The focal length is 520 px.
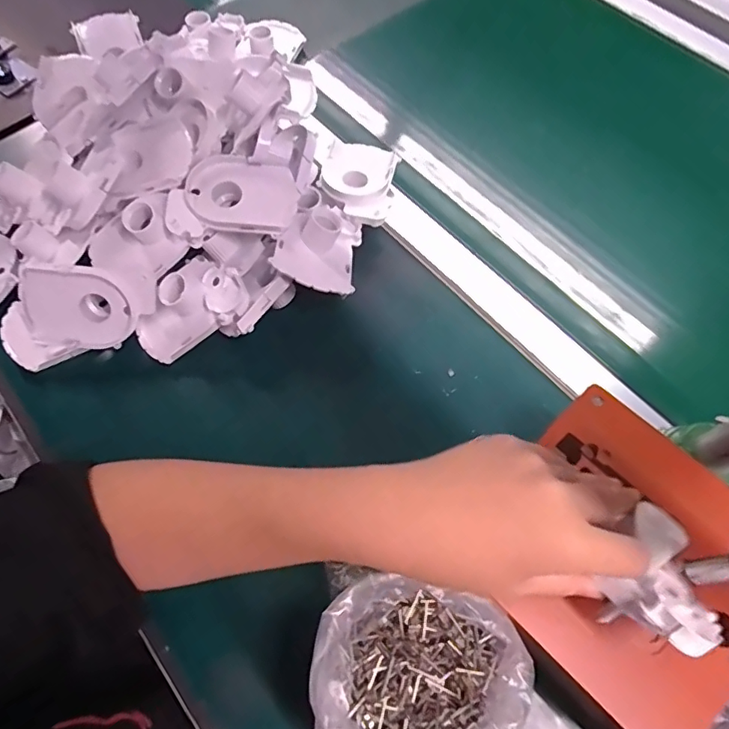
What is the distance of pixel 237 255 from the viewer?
433mm

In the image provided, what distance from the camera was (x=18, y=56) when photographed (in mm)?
559

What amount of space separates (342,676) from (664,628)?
0.154 metres

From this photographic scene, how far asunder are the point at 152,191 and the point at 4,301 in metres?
0.156

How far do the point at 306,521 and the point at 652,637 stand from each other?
19.7 cm

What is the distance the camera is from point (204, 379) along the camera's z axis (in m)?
0.420

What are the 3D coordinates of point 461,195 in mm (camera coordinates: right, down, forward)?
(94, -165, 511)

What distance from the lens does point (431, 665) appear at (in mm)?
276

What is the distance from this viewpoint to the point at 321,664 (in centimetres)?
26.2

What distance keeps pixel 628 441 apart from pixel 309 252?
0.886 feet

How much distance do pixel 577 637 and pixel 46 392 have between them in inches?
16.25

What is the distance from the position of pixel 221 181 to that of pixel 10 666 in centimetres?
34.9

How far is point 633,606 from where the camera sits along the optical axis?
25.2 cm

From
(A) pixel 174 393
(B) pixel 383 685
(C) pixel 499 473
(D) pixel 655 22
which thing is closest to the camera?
(C) pixel 499 473

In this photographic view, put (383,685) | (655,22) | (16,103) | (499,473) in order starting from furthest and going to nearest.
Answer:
(655,22) > (16,103) > (383,685) > (499,473)

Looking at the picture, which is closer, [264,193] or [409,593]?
[409,593]

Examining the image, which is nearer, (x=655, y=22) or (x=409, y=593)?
(x=409, y=593)

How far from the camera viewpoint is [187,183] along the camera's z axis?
1.353 ft

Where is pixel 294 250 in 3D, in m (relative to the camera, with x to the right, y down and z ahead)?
(-0.057, -0.092, 0.416)

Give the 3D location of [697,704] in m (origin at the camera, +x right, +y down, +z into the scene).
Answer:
(0.171, 0.175, 0.274)

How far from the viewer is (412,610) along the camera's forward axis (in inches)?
11.04

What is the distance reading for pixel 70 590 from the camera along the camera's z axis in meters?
0.258

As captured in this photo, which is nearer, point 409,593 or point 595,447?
point 409,593
